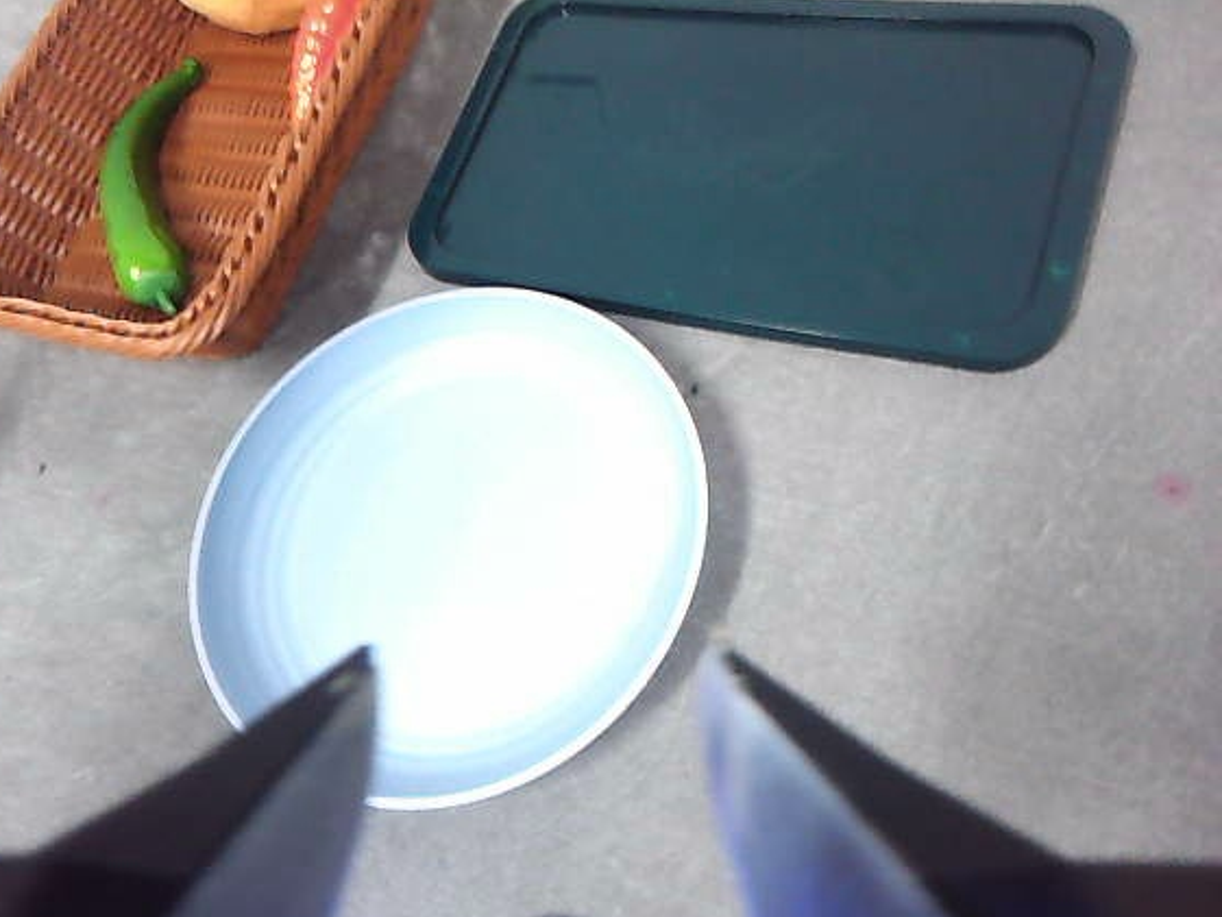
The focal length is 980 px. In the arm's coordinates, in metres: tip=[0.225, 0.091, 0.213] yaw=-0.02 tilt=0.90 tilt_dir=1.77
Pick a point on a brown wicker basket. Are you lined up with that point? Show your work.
Brown wicker basket: at (5, 242)
Where the gripper would land if lowered straight down: (701, 867)
Error right in the picture ≈ -0.308 m
Error up in the picture ≈ 0.281 m
Picture right, in the arm's axes = (cos(yaw), sin(yaw)) = (cos(-0.02), sin(-0.02)) = (1.000, -0.020)
Picture up, in the arm's axes = (-sin(yaw), cos(yaw)) = (0.020, 1.000)
Move = error right × picture right + error up × picture up = -0.308 × (1.000, -0.020) + 0.281 × (0.020, 1.000) = (-0.302, 0.287) m
New position = tip + move = (0.225, 0.091) + (-0.302, 0.287) = (-0.077, 0.378) m
Length of the move = √((-0.302)² + 0.287²) = 0.417 m
Lined up (within 0.02 m)? 0.417 ≥ 0.02, so no
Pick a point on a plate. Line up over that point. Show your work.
Plate: at (465, 493)
Where the gripper would land if lowered straight down: (701, 867)
Error right in the picture ≈ -0.082 m
Error up in the picture ≈ 0.136 m
Picture right, in the arm's axes = (cos(yaw), sin(yaw)) = (cos(-0.02), sin(-0.02)) = (1.000, -0.020)
Picture up, in the arm's axes = (-sin(yaw), cos(yaw)) = (0.020, 1.000)
Move = error right × picture right + error up × picture up = -0.082 × (1.000, -0.020) + 0.136 × (0.020, 1.000) = (-0.079, 0.138) m
New position = tip + move = (0.225, 0.091) + (-0.079, 0.138) = (0.146, 0.229) m
Length of the move = √((-0.079)² + 0.138²) = 0.159 m
Lined up to begin with (within 0.02 m)? 0.159 ≥ 0.02, so no
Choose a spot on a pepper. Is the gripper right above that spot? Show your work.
Pepper: at (144, 253)
Where the gripper would land if lowered straight down: (701, 867)
Error right in the picture ≈ -0.217 m
Error up in the picture ≈ 0.246 m
Picture right, in the arm's axes = (cos(yaw), sin(yaw)) = (cos(-0.02), sin(-0.02)) = (1.000, -0.020)
Picture up, in the arm's axes = (-sin(yaw), cos(yaw)) = (0.020, 1.000)
Move = error right × picture right + error up × picture up = -0.217 × (1.000, -0.020) + 0.246 × (0.020, 1.000) = (-0.212, 0.250) m
New position = tip + move = (0.225, 0.091) + (-0.212, 0.250) = (0.013, 0.341) m
Length of the move = √((-0.212)² + 0.250²) = 0.328 m
Lined up (within 0.02 m)? 0.328 ≥ 0.02, so no
